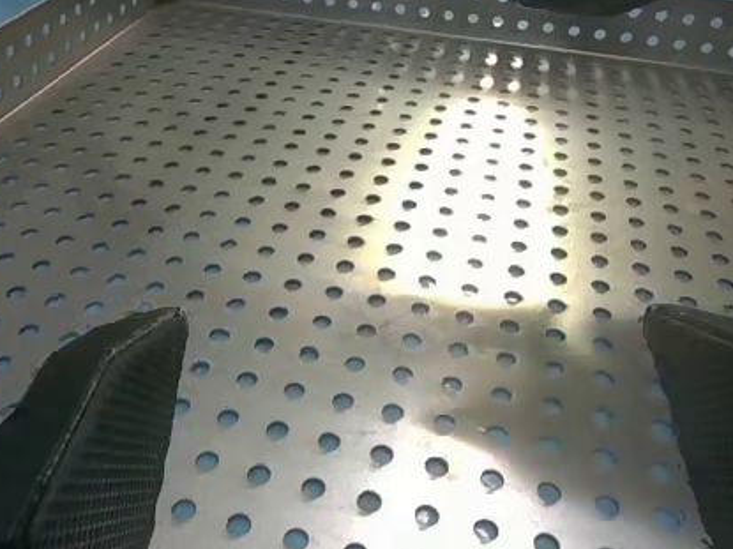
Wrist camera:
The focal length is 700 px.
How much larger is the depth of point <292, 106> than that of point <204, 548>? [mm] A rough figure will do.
179
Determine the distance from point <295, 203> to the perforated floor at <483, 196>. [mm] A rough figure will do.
79
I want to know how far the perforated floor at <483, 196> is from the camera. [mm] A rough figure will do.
294
